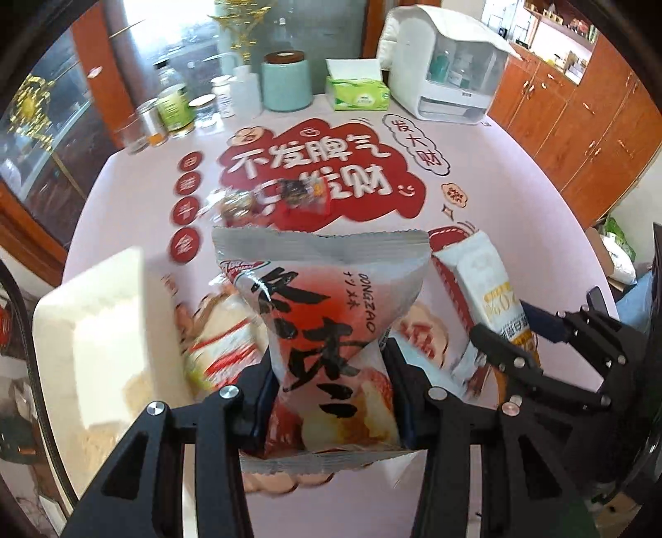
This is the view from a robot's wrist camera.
Query: Going by depth from the camera, is point [432, 379] the nearer one relative to point [437, 429]?
Result: nope
Query: Going by depth from the camera, is point [464, 291] the nearer one relative to point [377, 381]?
Result: nope
Query: Going by depth from the camera, is point [328, 286] the nearer one relative to point [219, 378]?
Result: yep
Query: Going by depth from the camera, is the red jujube bag near [326, 314] the nearer one relative to point [303, 157]?
Result: yep
Query: Kindly provide the distance between point [464, 291] and the red jujube bag near [326, 314]. [m] Leave out the unit.
Result: 0.131
